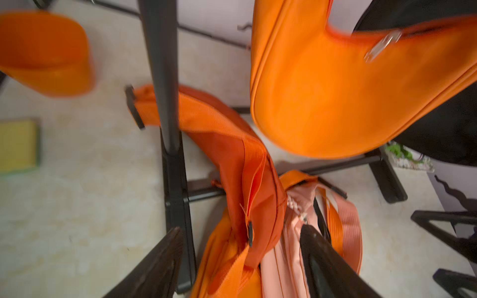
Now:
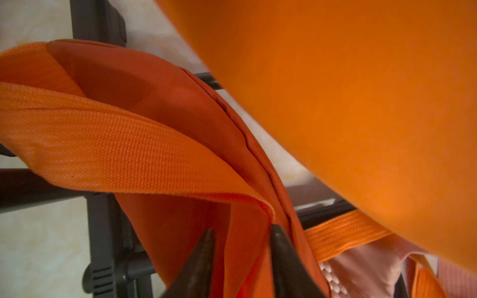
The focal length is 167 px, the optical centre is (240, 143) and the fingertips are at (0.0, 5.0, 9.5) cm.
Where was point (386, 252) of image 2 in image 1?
[308, 187]
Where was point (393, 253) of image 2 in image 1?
[311, 188]
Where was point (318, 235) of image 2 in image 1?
[282, 179]
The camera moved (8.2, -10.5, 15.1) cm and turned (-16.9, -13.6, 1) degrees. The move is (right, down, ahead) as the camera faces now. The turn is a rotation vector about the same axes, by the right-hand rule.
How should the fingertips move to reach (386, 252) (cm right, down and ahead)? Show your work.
Same point in image 1: (308, 187)
Lens distortion: small
Without the rotation = (308, 187) rotated by (16.9, 13.6, -1) degrees = (357, 137)
Parallax in y = 137 - 252 = -115 px
Pixels from centre = 137 - 143 = -6 px
Depth = (focal length * move down - pixels from centre * move ahead) / parallax = (167 * (-10.5) - (-6) * 15.1) / (-115) = (-1753.5 - (-90.6)) / (-115) = -1662.9 / (-115) = 14.5 cm
Right of the camera ≈ 12.7 cm
Down from the camera ≈ 9.0 cm
Offset = (right, down, depth) - fingertips = (12.7, 9.0, 14.5) - (0.0, 5.0, 9.5) = (12.7, 4.0, 5.0) cm
Between the fingers? no
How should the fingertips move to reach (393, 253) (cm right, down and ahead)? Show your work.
Same point in image 1: (311, 188)
Lens distortion: small
Without the rotation = (311, 188) rotated by (16.9, 13.6, -1) degrees = (361, 138)
Parallax in y = 138 - 253 = -115 px
Pixels from centre = 138 - 143 = -5 px
Depth = (focal length * move down - pixels from centre * move ahead) / parallax = (167 * (-10.5) - (-5) * 15.1) / (-115) = (-1753.5 - (-75.5)) / (-115) = -1678 / (-115) = 14.6 cm
Right of the camera ≈ 13.5 cm
Down from the camera ≈ 9.2 cm
Offset = (right, down, depth) - fingertips = (13.5, 9.2, 14.6) - (0.0, 5.0, 9.5) = (13.5, 4.2, 5.1) cm
Between the fingers? no
